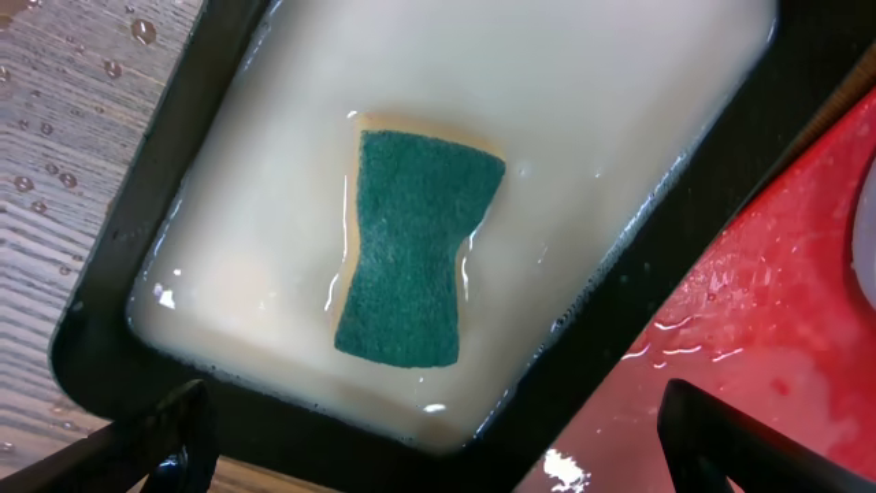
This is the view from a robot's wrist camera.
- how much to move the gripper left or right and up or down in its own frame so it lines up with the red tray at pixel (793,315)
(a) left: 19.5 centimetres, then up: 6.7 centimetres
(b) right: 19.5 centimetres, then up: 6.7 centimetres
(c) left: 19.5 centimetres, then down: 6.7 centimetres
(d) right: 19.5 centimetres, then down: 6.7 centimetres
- d
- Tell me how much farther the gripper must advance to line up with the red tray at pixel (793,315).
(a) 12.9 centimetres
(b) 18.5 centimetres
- a
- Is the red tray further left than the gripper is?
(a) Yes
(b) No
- b
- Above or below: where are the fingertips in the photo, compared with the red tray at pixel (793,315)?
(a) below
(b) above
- a
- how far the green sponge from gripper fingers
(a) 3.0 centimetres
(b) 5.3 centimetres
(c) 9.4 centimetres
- c
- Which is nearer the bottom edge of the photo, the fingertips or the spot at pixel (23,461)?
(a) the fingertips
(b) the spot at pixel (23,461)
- b
